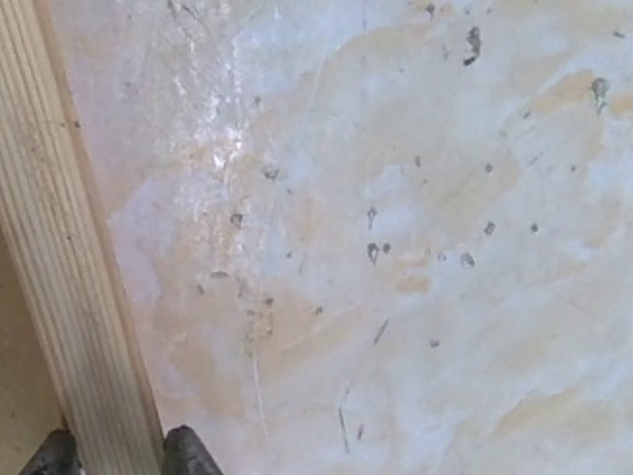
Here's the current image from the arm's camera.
- Which has the larger depth value, the spot at (107, 437) or the spot at (537, 242)?
A: the spot at (537, 242)
B: the spot at (107, 437)
- A
- Depth to the spot at (14, 89), please.
A: 12.7 centimeters
B: 18.4 centimeters
- A
- Report the point-to-point distance between the spot at (178, 203) and the spot at (107, 437).
A: 4.5 centimeters
B: 2.1 centimeters
- A
- Quick one: how much further out is the spot at (448, 363) than the spot at (178, 203)?
A: 3.5 centimeters
B: 1.8 centimeters
C: 1.0 centimeters
D: 6.6 centimeters
- A
- How far off is the spot at (91, 404) from whoever took this picture?
A: 14.6 centimeters
B: 9.2 centimeters
- A
- What's the camera's distance to the spot at (130, 294)?
A: 15.1 centimeters
B: 23.6 centimeters
C: 37.1 centimeters
- A
